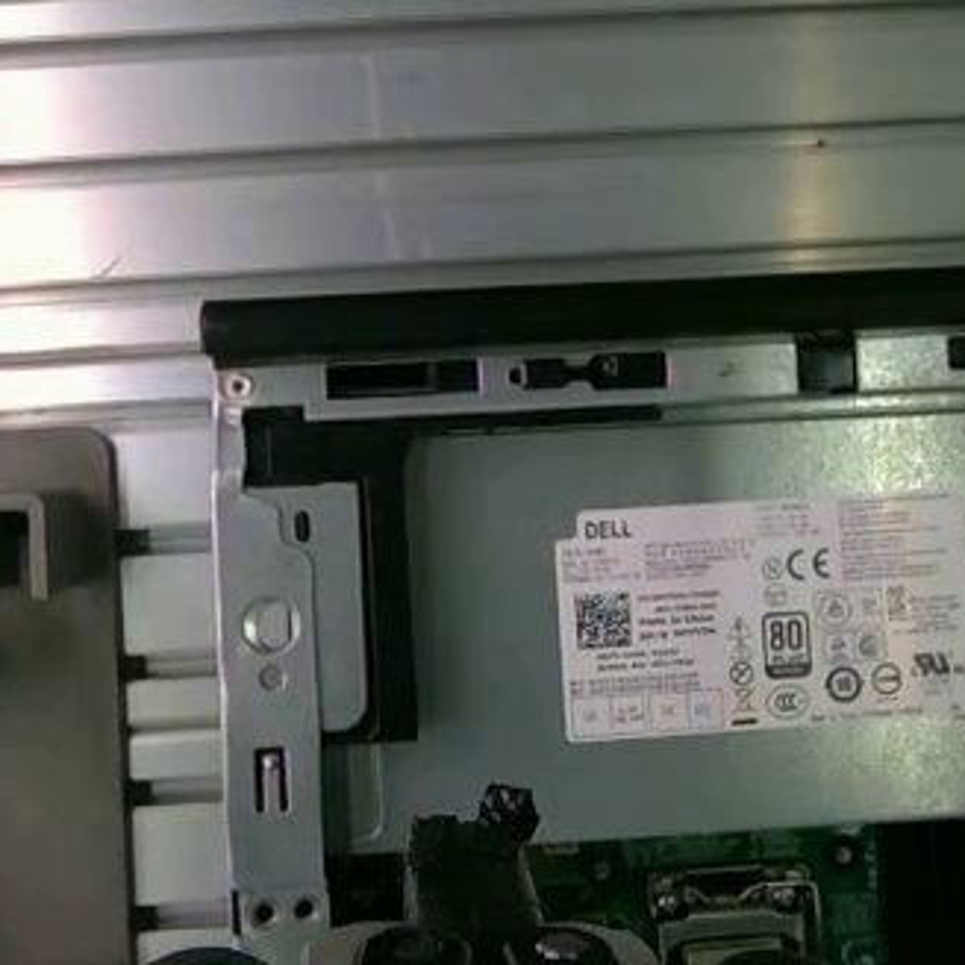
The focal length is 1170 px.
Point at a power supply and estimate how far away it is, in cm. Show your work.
Pixel: (719, 636)
Opposite edges: (680, 420), (705, 831)
Size in the image = √((705 − 680)² + (831 − 420)²) = 412 px
Actual size ≈ 7.6 cm
Depth = focal length × actual size ÷ size in the image = 1170 × 7.6 ÷ 412 = 21.6 cm
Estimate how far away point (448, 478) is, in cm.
21.5
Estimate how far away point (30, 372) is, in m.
0.373
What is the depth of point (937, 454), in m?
0.217
